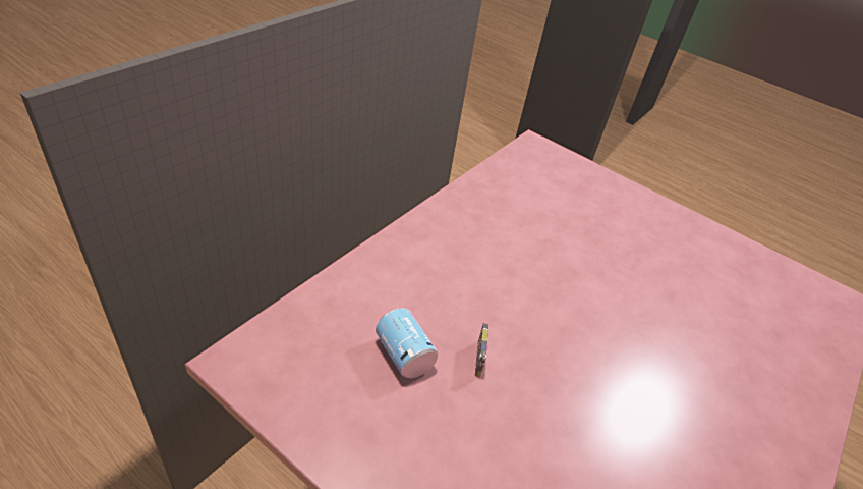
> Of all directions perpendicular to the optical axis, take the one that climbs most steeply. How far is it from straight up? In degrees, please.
~42 deg
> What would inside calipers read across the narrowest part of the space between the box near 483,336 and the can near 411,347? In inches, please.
~2.9 inches
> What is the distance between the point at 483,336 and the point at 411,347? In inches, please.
~5.6 inches
